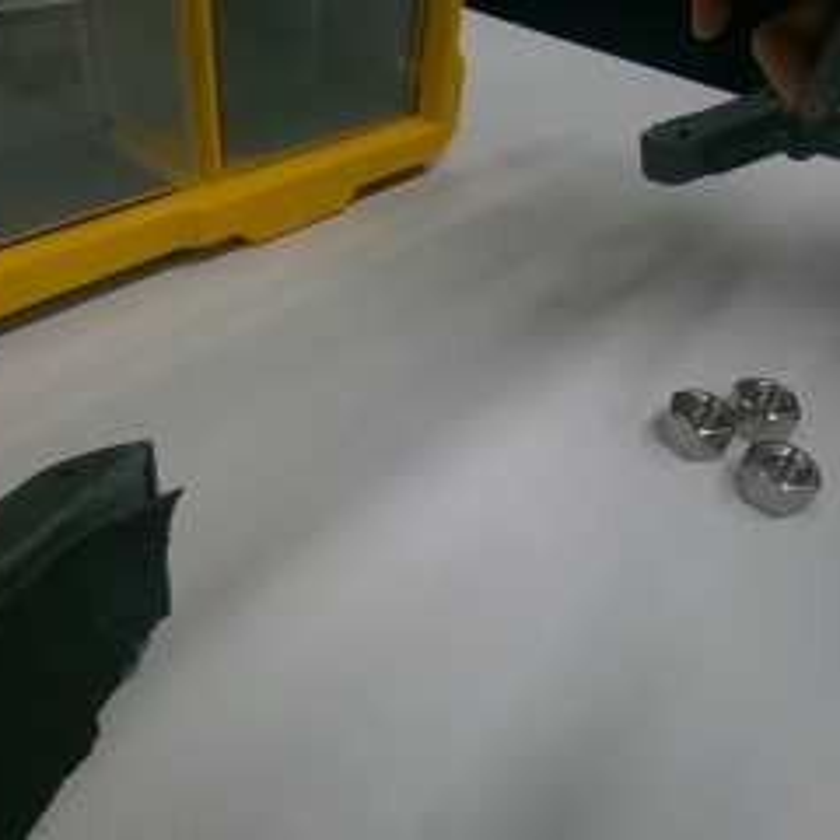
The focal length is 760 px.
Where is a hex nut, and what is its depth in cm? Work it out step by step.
Location: (768, 407)
Edges: (733, 409), (799, 409)
Apparent size = 799 - 733 = 66 px
Real size ≈ 2.2 cm
Distance = focal length · real size / apparent size = 760 · 2.2 / 66 = 25.3 cm
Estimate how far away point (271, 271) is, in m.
0.29
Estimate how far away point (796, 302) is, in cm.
32.9
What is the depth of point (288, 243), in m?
0.30
